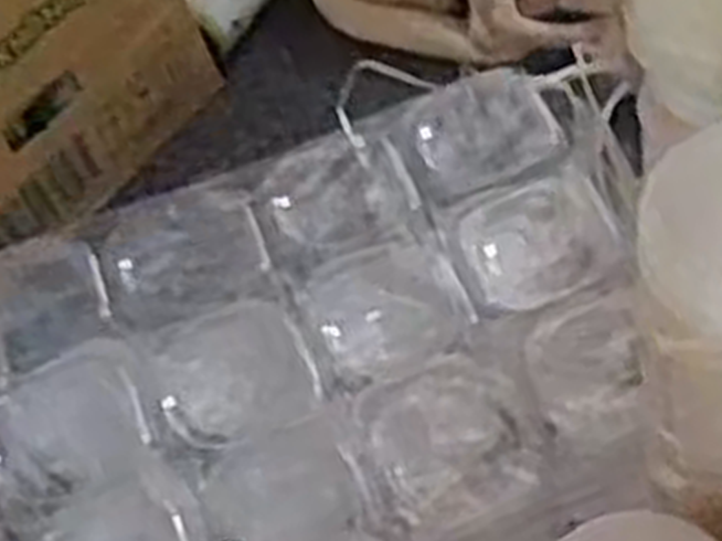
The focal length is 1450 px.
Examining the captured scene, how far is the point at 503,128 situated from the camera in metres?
0.928

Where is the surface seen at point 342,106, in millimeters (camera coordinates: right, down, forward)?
(-10, -122, 1102)

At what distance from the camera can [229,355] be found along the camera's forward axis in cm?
90.9

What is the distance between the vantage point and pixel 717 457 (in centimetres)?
59.4

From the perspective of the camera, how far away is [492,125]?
929mm

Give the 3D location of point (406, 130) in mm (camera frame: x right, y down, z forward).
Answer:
(31, -88, 924)

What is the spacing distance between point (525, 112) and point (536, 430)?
22.7cm

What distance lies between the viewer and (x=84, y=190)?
110.7 centimetres

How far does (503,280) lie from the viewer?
83.9cm

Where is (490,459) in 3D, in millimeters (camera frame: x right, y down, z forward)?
(73, 105, 807)

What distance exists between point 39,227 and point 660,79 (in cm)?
51.7

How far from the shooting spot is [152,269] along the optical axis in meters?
0.894

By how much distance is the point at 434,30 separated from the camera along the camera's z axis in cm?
113.4

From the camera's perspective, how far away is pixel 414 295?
867mm
